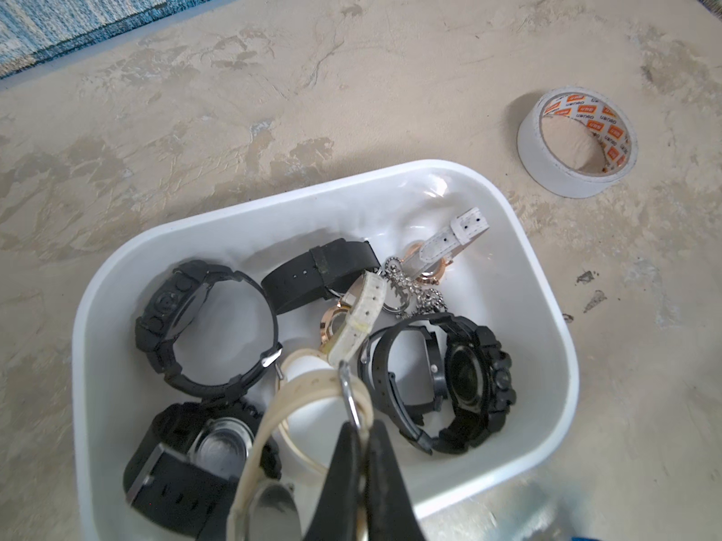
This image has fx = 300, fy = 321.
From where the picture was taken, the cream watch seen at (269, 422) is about 4.0 in away.
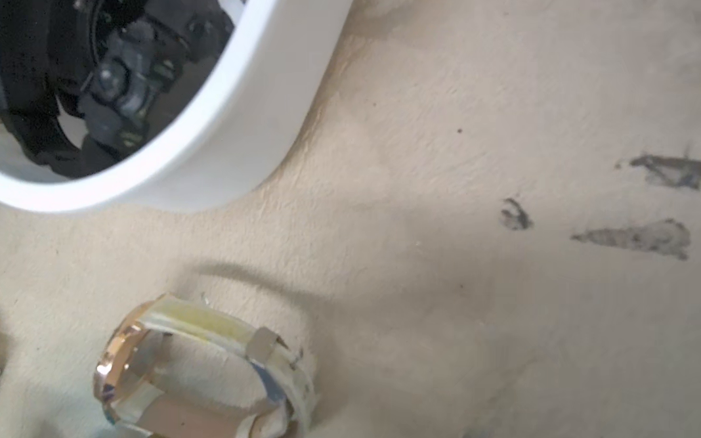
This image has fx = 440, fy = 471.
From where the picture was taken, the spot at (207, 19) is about 4.5 in away.
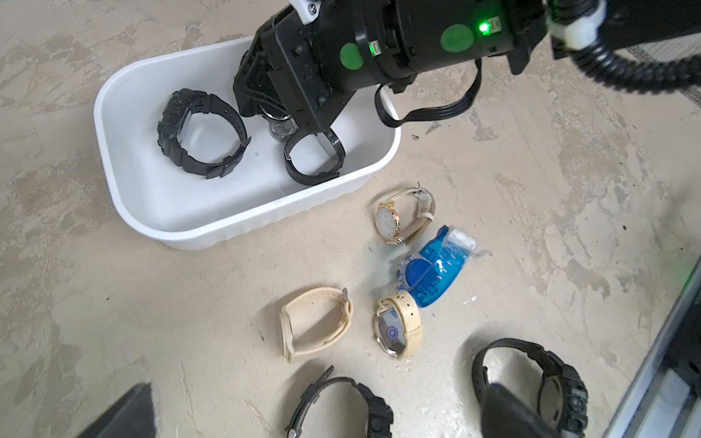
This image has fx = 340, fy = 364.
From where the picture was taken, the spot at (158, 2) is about 14.9 in away.
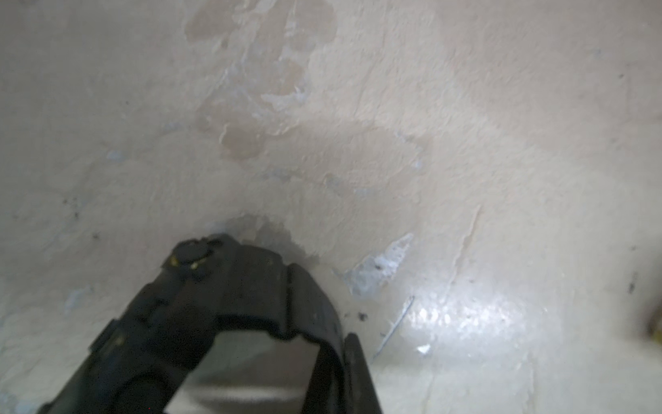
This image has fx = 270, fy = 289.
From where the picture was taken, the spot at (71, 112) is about 3.6 in away.
